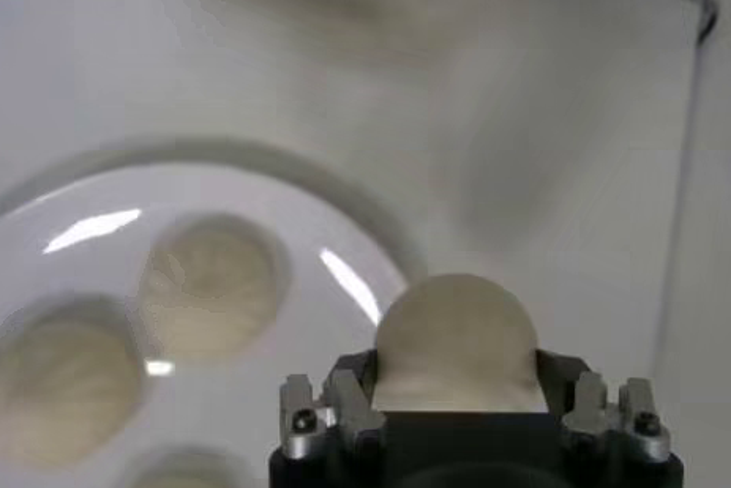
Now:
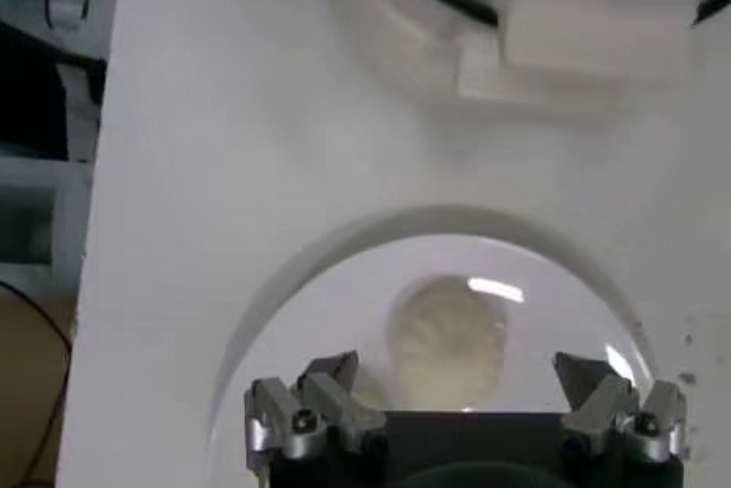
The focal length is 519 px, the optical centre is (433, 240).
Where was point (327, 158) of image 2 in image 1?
[115, 64]
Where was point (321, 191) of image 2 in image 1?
[99, 96]
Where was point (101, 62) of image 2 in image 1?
out of view
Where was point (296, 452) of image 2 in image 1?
on the gripper
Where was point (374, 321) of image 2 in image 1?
[120, 242]
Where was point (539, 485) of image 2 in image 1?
on the gripper
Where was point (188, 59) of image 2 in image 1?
out of view
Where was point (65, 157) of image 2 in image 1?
out of view
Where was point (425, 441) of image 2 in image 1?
on the gripper
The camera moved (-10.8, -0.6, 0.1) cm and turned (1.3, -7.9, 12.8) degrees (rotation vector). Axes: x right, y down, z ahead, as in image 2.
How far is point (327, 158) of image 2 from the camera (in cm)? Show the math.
Same point in image 1: (115, 64)
Lens distortion: small
Without the rotation = (115, 64) rotated by (-1.3, 7.9, -12.8) degrees = (181, 150)
Parallax in x = 181 - 327 = -146 px
Pixels from centre = 181 - 433 = -252 px
Depth = (focal length * move right - pixels from centre * move ahead) / parallax = (519 * (-10.8) - (-252) * 0.1) / (-146) = (-5605.2 - (-25.2)) / (-146) = -5580 / (-146) = 38.2 cm
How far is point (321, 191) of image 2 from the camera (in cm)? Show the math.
Same point in image 1: (99, 96)
Lens distortion: small
Without the rotation = (99, 96) rotated by (-1.3, 7.9, -12.8) degrees = (173, 183)
Parallax in x = 173 - 321 = -148 px
Pixels from centre = 173 - 433 = -260 px
Depth = (focal length * move right - pixels from centre * move ahead) / parallax = (519 * (-10.8) - (-260) * 0.1) / (-148) = (-5605.2 - (-26)) / (-148) = -5579.2 / (-148) = 37.7 cm
